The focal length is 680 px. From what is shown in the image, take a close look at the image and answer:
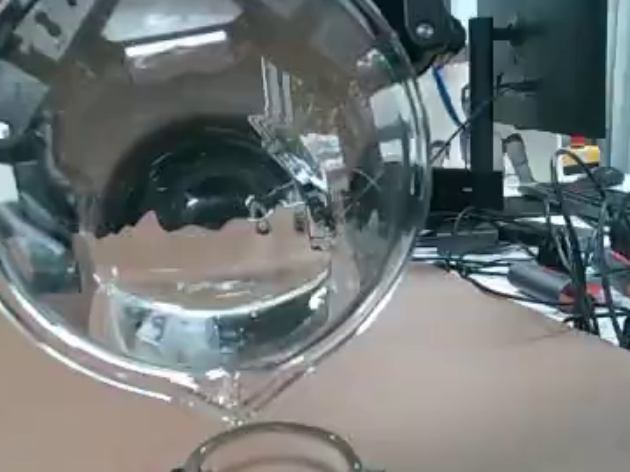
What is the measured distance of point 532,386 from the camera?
51.1 cm

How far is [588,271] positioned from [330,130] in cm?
62.9

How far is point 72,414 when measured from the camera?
0.53 m

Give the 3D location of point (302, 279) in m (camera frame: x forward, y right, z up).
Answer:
(0.176, -0.003, -0.011)

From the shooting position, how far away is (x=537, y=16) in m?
1.10

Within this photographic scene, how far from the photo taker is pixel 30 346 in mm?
688

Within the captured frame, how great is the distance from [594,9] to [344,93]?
89.2 centimetres

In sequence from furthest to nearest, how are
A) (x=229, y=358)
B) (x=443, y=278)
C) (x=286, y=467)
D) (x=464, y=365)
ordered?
(x=443, y=278) → (x=464, y=365) → (x=229, y=358) → (x=286, y=467)

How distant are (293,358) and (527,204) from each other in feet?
3.61

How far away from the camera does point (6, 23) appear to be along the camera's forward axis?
0.548 feet

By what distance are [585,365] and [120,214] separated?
46.2 centimetres

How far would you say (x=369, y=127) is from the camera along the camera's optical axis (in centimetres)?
17.6

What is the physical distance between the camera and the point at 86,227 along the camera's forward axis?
0.573 ft

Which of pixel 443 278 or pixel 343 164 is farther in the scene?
pixel 443 278

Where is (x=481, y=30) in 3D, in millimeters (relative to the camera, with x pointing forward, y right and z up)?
(1164, 282, 347)

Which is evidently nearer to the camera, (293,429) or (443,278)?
(293,429)

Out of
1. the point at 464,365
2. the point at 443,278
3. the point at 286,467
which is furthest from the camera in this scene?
the point at 443,278

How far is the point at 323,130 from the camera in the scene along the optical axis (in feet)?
0.59

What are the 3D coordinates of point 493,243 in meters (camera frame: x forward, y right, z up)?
(0.914, 0.241, -0.010)

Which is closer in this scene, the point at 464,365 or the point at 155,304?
the point at 155,304

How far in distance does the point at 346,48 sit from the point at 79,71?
0.07m

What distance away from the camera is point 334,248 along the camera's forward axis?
0.581 ft

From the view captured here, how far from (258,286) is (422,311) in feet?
1.79
